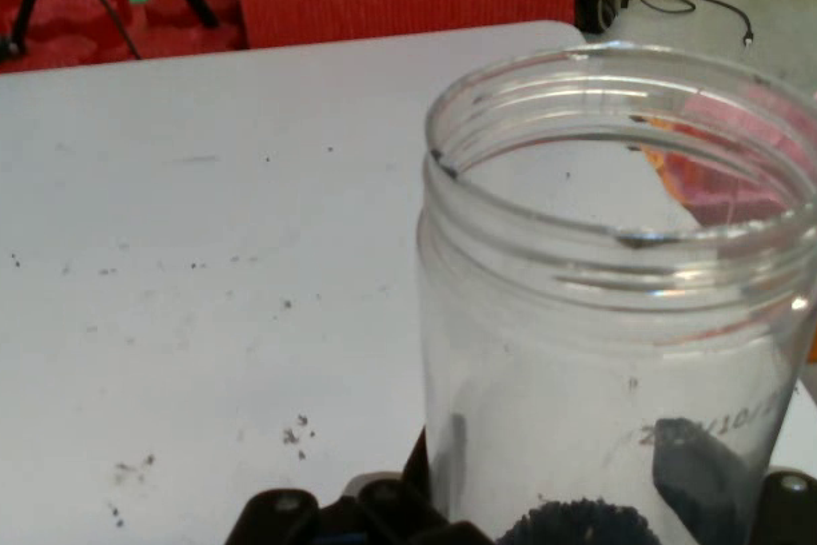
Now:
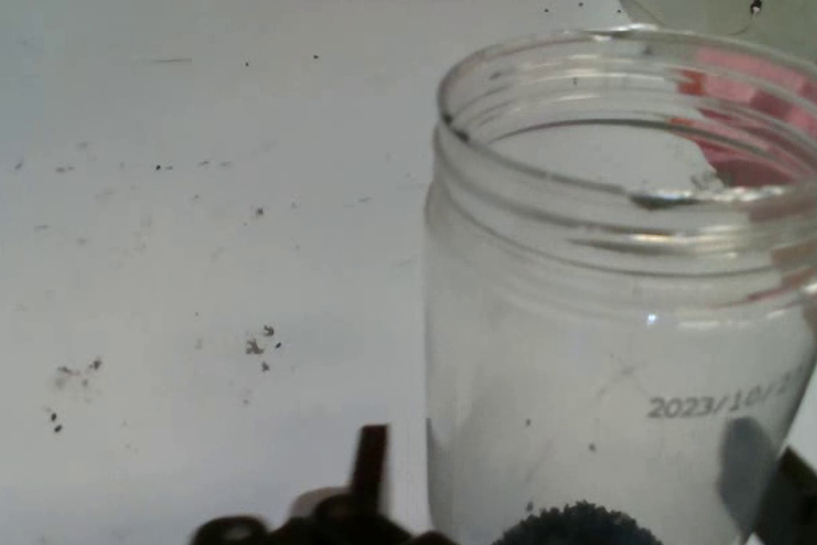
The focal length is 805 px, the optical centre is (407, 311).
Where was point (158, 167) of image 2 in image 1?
[193, 265]
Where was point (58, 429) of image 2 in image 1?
[120, 524]
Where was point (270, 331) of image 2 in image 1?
[304, 421]
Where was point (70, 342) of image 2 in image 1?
[124, 440]
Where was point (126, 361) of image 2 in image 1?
[176, 455]
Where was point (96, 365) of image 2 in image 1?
[150, 460]
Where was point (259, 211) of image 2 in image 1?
[287, 304]
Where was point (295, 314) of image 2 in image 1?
[325, 403]
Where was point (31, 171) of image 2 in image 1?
[77, 275]
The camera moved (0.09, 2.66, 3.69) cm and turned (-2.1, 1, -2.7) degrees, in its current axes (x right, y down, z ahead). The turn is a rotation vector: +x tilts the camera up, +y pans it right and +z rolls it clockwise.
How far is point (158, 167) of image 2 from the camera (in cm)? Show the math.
Same point in image 1: (193, 265)
Lens distortion: small
Without the rotation = (193, 265) rotated by (2.1, -1, 2.7) degrees = (180, 225)
Parallax in y = 225 - 167 = 58 px
Pixels from centre = 225 - 311 = -86 px
Depth = (focal length * move down - pixels from centre * move ahead) / parallax = (805 * 2.66 - (-86) * 3.69) / 58 = (2141.3 - (-317.34)) / 58 = 2458.64 / 58 = 42.4 cm
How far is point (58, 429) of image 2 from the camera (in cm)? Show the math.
Same point in image 1: (120, 524)
Lens distortion: small
Without the rotation = (120, 524) rotated by (2.1, -1, 2.7) degrees = (98, 480)
Parallax in y = 480 - 429 = 51 px
Pixels from centre = 480 - 311 = 169 px
Depth = (focal length * move down - pixels from centre * move ahead) / parallax = (805 * 2.66 - 169 * 3.69) / 51 = (2141.3 - 623.61) / 51 = 1517.69 / 51 = 29.8 cm
